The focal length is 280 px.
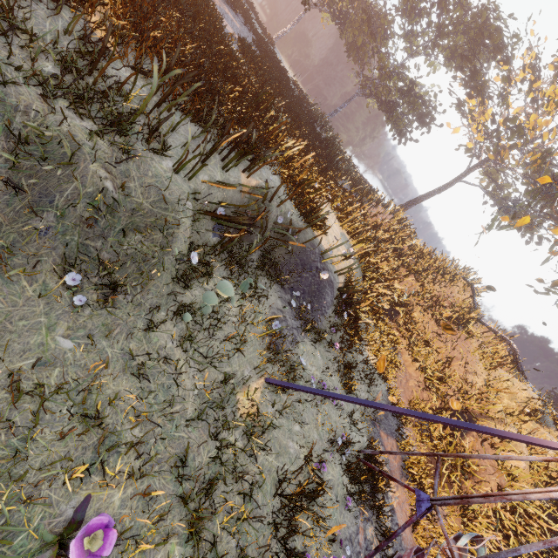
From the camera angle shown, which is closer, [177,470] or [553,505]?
[177,470]

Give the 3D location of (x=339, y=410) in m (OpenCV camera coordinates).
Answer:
(1.66, 3.60, 7.66)

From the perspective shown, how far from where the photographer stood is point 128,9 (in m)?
5.72

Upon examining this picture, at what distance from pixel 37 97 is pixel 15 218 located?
157 cm

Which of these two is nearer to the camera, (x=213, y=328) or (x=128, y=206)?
(x=128, y=206)

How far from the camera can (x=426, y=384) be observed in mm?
13602

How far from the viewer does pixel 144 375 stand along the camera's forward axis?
13.3ft

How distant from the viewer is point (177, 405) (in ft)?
13.8

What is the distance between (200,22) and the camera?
32.7 feet

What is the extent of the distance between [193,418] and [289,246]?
5.78 m

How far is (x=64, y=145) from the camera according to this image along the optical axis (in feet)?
12.0

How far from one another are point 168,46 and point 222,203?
4969mm

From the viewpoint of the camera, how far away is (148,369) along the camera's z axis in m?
3.91

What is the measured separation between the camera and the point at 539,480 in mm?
12125

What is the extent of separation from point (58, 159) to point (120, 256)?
1.44 metres

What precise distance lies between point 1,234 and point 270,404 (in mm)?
5074

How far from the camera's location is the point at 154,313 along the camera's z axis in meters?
4.38

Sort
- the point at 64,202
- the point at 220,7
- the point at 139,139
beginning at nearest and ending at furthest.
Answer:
the point at 64,202
the point at 139,139
the point at 220,7

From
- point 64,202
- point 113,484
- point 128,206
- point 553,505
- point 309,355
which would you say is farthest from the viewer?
point 553,505

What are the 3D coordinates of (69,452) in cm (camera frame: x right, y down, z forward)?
(-228, 188, 303)

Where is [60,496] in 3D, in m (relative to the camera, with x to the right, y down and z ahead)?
(-2.22, 2.21, 2.83)

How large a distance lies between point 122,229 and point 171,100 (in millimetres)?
3421

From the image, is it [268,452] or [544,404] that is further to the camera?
[544,404]
